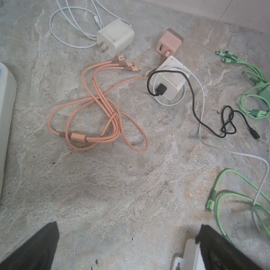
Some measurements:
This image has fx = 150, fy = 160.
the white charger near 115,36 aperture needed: 2.7 inches
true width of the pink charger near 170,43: 1.6 inches
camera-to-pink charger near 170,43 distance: 12.0 inches
